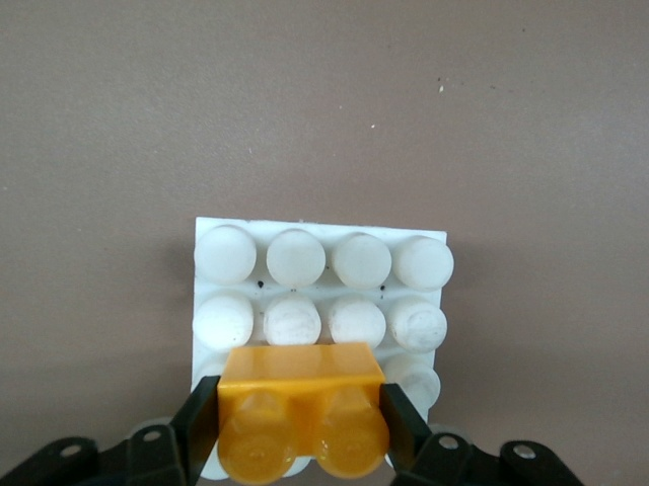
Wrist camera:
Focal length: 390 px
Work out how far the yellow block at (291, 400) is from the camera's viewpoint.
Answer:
14.3cm.
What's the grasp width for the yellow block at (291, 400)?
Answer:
5.7cm.
